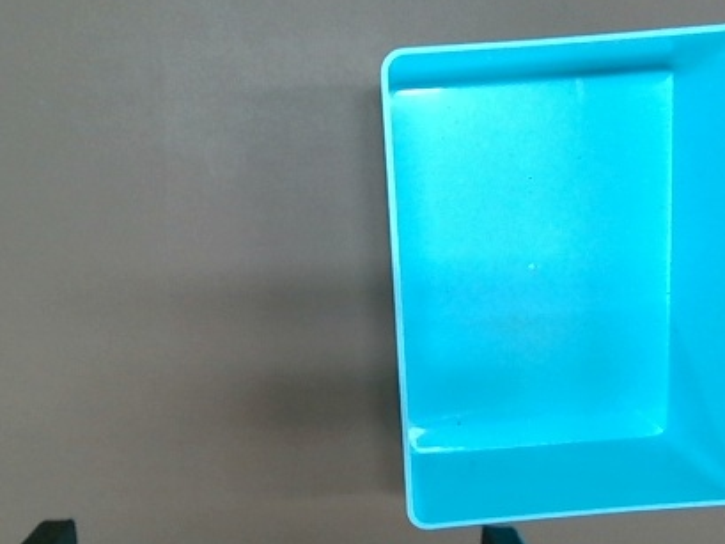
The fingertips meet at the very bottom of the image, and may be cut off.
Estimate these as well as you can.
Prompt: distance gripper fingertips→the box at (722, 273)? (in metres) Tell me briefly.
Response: About 0.433 metres.

